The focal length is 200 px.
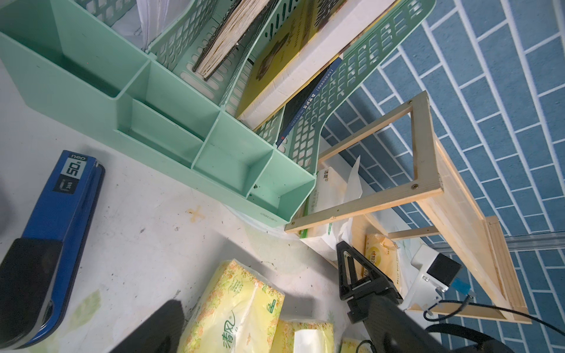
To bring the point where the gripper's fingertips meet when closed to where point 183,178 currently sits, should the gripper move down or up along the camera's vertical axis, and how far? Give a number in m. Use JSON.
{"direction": "up", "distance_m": 0.063}

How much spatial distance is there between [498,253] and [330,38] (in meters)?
0.419

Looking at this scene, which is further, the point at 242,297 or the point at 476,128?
the point at 476,128

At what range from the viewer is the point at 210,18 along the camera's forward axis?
38.2cm

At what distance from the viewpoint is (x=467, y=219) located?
11.24 inches

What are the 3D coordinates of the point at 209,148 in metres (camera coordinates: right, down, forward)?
(-0.096, -0.053, 0.284)

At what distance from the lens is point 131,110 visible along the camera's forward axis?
220 millimetres

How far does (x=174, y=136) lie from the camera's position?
0.243 m

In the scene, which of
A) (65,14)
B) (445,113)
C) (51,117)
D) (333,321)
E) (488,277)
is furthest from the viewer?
(445,113)

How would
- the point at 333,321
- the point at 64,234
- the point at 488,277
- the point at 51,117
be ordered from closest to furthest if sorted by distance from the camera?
1. the point at 64,234
2. the point at 51,117
3. the point at 488,277
4. the point at 333,321

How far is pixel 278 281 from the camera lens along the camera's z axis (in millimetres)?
321

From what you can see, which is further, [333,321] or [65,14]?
[333,321]

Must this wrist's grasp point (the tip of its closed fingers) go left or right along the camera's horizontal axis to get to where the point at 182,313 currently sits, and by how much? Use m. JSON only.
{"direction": "left", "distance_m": 0.044}

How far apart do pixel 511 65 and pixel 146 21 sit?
53.3 centimetres

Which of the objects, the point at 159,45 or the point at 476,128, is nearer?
the point at 159,45

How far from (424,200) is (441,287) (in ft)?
0.368

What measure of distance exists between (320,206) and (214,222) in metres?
0.168

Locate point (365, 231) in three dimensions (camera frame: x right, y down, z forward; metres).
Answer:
(0.213, 0.095, 0.474)

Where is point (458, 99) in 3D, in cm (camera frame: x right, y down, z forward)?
(35.9, -16.5, 38.9)

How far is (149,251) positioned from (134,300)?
48 mm

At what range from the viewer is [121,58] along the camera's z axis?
0.209 m

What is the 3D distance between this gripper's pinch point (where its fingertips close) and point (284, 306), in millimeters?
253

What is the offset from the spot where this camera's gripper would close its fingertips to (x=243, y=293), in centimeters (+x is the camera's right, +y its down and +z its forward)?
(-3.9, 6.7, 14.2)

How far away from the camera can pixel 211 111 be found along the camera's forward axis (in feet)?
0.793

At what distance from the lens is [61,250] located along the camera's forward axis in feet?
0.519

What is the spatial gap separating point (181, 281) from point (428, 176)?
29.8cm

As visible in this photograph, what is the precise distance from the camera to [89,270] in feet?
0.645
